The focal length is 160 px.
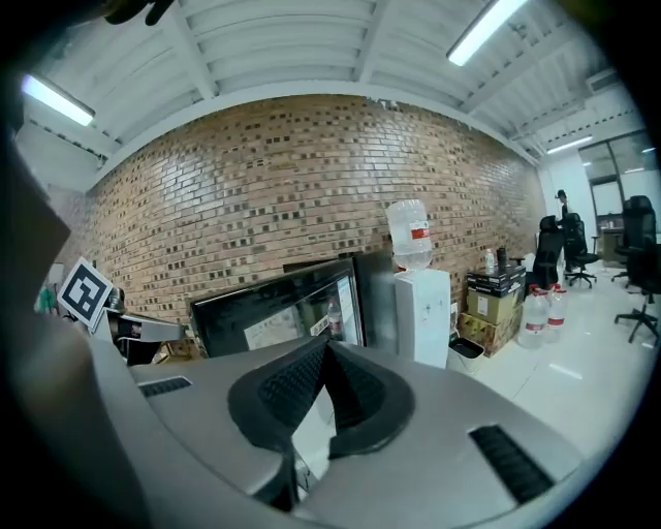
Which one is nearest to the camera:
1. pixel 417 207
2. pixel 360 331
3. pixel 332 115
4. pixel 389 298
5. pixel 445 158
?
pixel 360 331

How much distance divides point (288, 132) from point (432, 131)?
1.412m

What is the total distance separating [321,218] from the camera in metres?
1.023

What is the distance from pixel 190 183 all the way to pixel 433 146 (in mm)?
2138

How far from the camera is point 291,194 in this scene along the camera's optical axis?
3.259ft

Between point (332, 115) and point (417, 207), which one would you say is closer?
point (417, 207)

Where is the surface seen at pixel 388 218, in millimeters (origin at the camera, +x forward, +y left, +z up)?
(997, -409, 260)

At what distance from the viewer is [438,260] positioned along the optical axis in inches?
45.68

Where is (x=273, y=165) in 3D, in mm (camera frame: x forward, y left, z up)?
(970, 384, 639)

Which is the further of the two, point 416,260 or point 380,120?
point 380,120

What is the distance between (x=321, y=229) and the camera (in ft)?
3.361

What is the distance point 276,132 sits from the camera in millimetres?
962

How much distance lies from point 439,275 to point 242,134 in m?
1.700

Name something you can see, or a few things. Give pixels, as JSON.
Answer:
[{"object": "door", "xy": [280, 311]}]

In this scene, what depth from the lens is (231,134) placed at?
91.3cm

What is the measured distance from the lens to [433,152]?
114.9cm

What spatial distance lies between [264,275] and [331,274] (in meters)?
0.779

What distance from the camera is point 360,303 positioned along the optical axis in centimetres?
45.1
